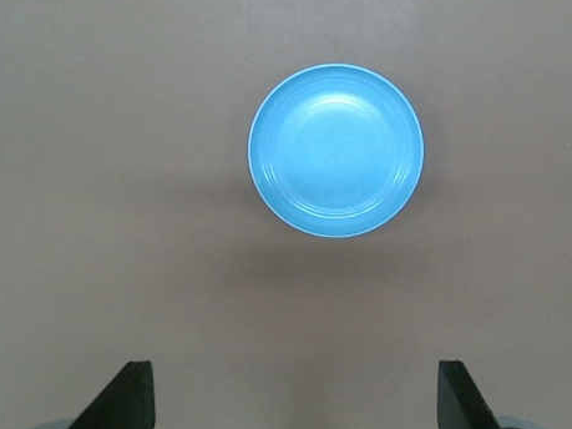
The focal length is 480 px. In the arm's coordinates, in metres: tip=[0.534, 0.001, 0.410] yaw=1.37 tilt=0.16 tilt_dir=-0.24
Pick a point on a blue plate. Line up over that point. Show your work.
Blue plate: pixel (337, 140)
Spot straight below the gripper: (320, 154)
Offset right in the image ≈ 0.019 m
Offset up in the image ≈ 0.016 m
Image right, in the arm's axes = (cos(yaw), sin(yaw)) = (cos(1.37), sin(1.37)) = (0.199, 0.980)
Image up, in the arm's axes = (-sin(yaw), cos(yaw)) = (-0.980, 0.199)
Move = offset right × image right + offset up × image up = 0.019 × (0.199, 0.980) + 0.016 × (-0.980, 0.199) = (-0.012, 0.022) m
Target = tip + move = (0.534, 0.001) + (-0.012, 0.022) = (0.522, 0.023) m
Length of the move = √((-0.012)² + 0.022²) = 0.025 m
Lined up before the move (within 0.02 m)? 0.025 ≥ 0.02, so no
